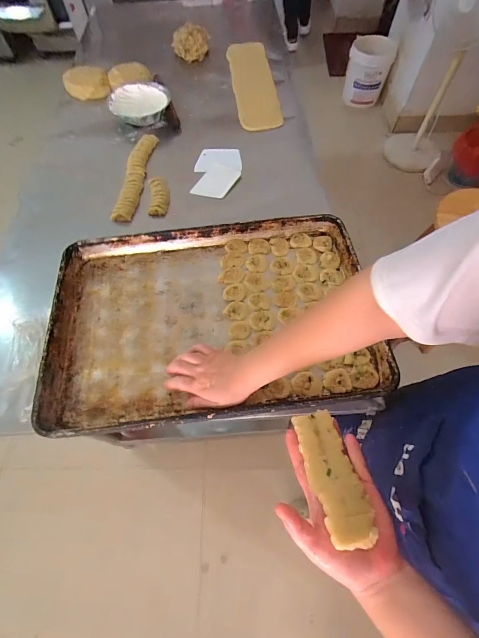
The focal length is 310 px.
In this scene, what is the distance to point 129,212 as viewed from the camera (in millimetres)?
732

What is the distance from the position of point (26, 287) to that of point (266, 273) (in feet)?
1.886

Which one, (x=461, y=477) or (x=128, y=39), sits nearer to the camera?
(x=461, y=477)

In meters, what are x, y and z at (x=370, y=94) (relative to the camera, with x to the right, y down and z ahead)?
(0.893, -1.527, 2.096)

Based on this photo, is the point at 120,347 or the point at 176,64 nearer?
the point at 120,347

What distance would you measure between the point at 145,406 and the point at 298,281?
0.377m

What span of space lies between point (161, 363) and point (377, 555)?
1.320 ft

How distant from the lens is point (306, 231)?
689mm

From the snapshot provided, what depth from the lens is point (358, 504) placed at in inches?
12.38

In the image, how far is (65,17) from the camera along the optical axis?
1.549 meters

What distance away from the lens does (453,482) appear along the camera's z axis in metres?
0.288

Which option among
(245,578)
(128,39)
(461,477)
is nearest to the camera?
(461,477)

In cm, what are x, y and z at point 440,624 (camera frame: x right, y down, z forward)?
(16.9, 25.6, 25.9)

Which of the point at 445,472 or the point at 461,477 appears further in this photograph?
the point at 445,472

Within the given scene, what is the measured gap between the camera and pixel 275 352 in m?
0.423

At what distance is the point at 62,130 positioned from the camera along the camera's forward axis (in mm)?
817

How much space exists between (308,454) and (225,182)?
0.668 m

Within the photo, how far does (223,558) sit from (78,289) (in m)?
0.965

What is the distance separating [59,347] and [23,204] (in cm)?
42.0

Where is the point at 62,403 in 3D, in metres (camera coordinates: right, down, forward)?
(-0.299, 0.142, 0.521)

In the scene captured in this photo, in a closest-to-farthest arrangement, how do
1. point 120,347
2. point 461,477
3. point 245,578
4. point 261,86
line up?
1. point 461,477
2. point 120,347
3. point 261,86
4. point 245,578

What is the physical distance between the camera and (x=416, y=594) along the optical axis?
278mm

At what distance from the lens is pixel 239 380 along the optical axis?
465 millimetres
